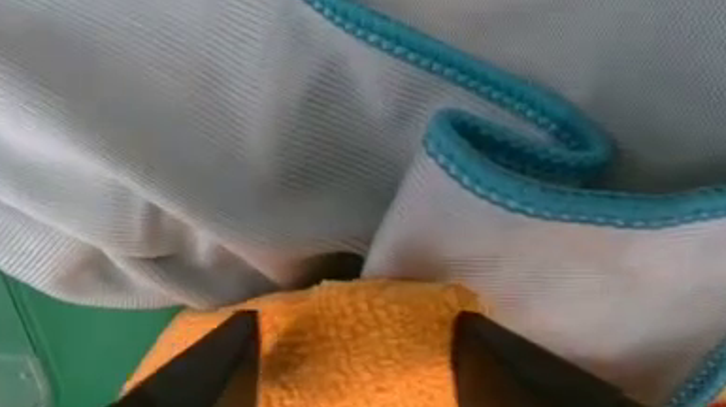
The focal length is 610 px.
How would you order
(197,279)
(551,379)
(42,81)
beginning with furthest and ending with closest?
1. (197,279)
2. (42,81)
3. (551,379)

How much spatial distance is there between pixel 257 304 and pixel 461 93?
2.23 inches

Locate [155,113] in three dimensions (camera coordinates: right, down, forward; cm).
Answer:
(-4.1, -1.8, 11.8)

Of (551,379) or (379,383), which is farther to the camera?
(379,383)

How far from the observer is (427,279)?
0.124 m

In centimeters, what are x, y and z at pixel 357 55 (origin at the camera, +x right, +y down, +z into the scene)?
(-0.1, -2.7, 11.5)

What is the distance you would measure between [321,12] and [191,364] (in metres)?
0.066

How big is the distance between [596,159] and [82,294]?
126 millimetres

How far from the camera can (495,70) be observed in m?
0.113

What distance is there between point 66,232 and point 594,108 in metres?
0.112

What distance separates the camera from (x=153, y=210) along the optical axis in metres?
0.128

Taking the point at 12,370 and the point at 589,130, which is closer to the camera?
the point at 589,130

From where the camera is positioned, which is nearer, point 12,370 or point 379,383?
point 379,383

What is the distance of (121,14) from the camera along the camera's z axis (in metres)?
0.116

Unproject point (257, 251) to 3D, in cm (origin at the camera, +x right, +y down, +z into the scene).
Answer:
(-2.3, 1.0, 12.9)

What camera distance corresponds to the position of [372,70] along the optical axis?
0.116 metres

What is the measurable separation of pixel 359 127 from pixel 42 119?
6.3 centimetres

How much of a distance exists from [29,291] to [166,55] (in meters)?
0.118

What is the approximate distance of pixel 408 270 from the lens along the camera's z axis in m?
0.124

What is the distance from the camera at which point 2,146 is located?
4.66 inches

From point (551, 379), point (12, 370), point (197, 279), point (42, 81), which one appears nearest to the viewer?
point (551, 379)

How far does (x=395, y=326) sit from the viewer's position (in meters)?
0.115

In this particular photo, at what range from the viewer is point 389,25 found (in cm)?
11.1
